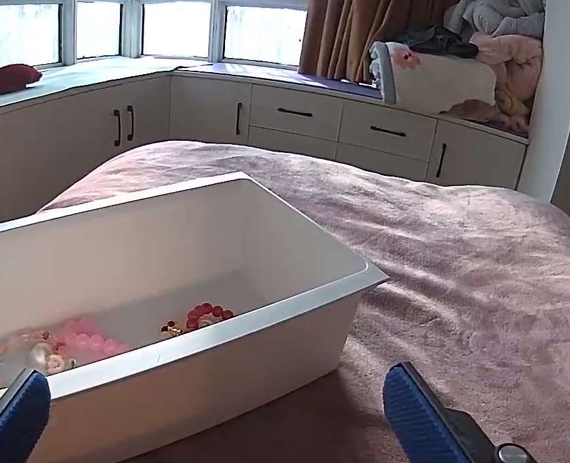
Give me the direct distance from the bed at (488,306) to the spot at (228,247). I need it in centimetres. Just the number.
27.4
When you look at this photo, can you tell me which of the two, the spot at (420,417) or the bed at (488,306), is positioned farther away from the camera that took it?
bed at (488,306)
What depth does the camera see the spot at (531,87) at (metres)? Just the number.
1.322
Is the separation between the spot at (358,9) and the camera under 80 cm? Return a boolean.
False
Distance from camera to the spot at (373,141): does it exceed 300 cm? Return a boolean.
False
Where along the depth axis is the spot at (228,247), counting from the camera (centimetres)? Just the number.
39.5
